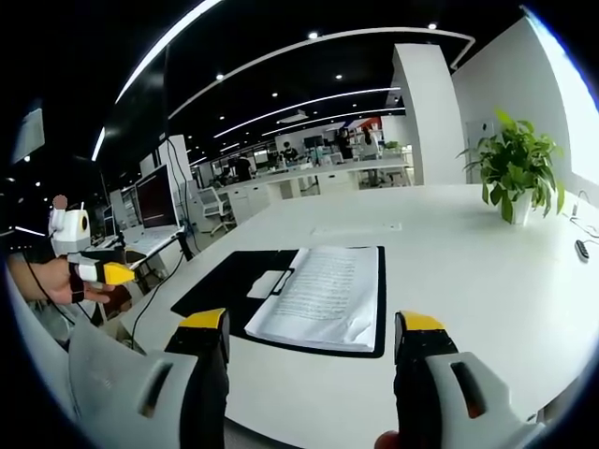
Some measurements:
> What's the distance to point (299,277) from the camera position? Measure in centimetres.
42.4cm.
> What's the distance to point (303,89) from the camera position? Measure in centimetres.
396.1cm.
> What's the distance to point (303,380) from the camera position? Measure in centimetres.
20.6cm.
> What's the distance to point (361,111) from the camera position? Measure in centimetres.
555.7cm.
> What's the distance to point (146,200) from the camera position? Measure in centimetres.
62.5cm.
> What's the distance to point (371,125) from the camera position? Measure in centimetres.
567.3cm.
